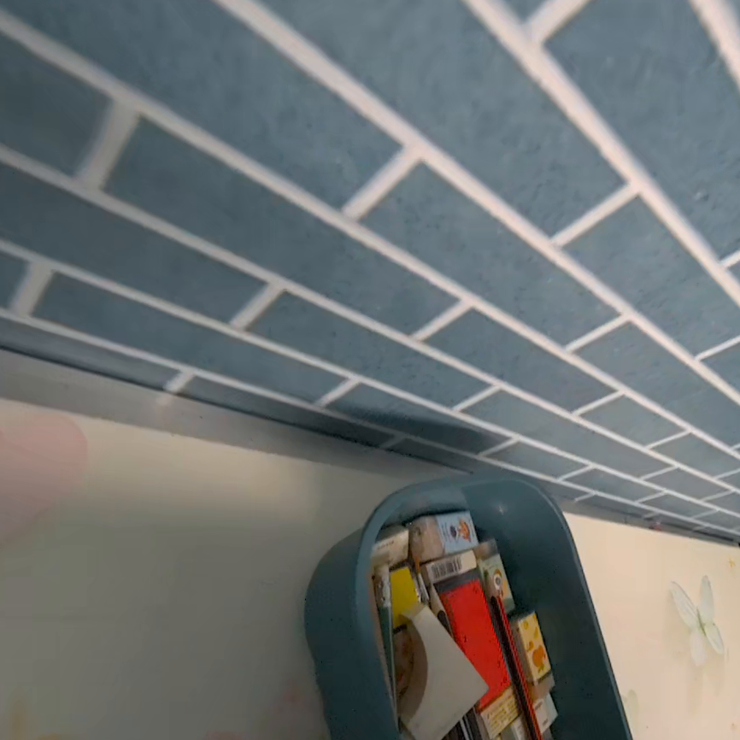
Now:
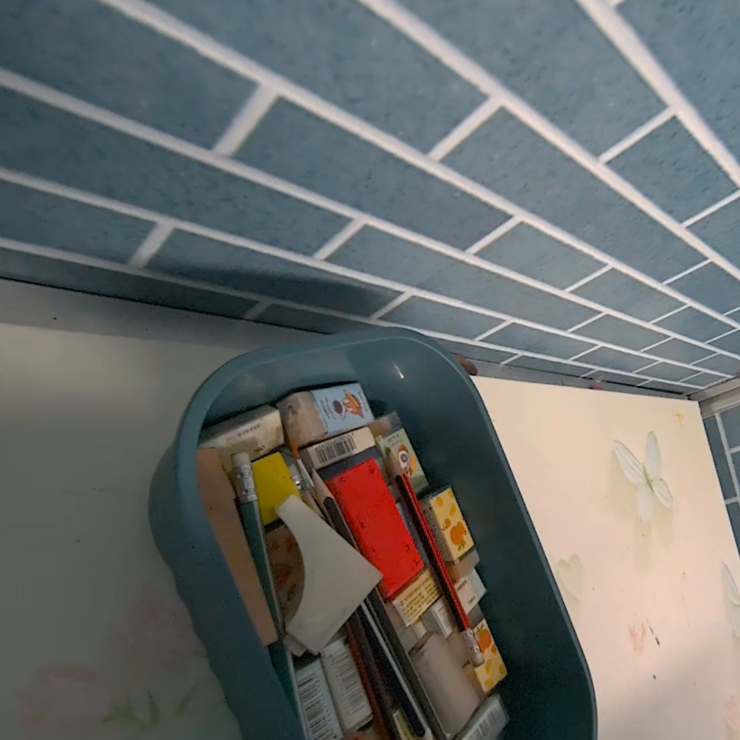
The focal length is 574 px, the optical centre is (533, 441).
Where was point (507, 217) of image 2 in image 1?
[612, 391]
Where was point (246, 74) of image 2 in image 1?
[455, 294]
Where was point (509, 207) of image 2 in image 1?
[616, 384]
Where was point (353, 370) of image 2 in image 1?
[465, 500]
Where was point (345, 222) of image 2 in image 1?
[486, 387]
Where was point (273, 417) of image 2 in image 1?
[403, 535]
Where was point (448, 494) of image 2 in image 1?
[532, 618]
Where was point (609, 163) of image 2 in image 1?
[703, 360]
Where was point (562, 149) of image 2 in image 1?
[668, 348]
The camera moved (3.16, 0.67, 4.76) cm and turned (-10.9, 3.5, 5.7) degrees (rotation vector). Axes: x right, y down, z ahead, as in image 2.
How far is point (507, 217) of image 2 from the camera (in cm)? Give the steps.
Match in image 1: (612, 391)
Lens distortion: small, but non-square pixels can throw off triangulation
Estimated depth: about 27.2 cm
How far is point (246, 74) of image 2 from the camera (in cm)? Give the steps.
Match in image 1: (455, 294)
Lens distortion: small, but non-square pixels can throw off triangulation
Estimated depth: about 16.6 cm
